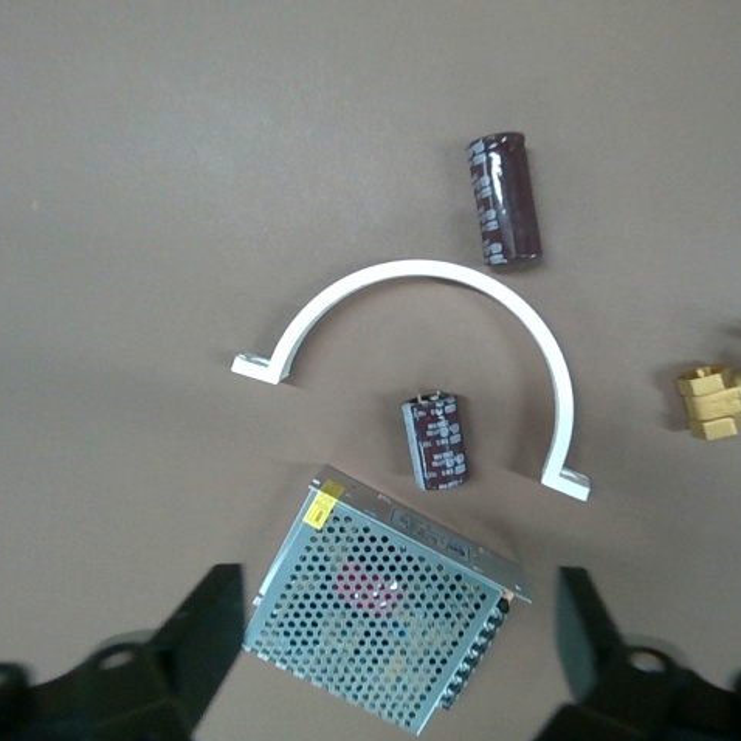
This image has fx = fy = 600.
1. If the robot turns its camera a little to the left, does the longer capacitor move toward the middle of the view?
no
2. If a marble started at the longer capacitor and rolled straight toward the left edge of the photo, would it cross the photo's centre line?
yes
